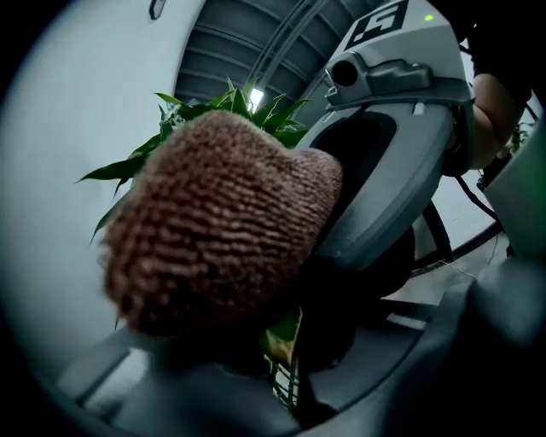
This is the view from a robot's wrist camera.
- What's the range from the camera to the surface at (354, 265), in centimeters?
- Approximately 4.6 centimeters.
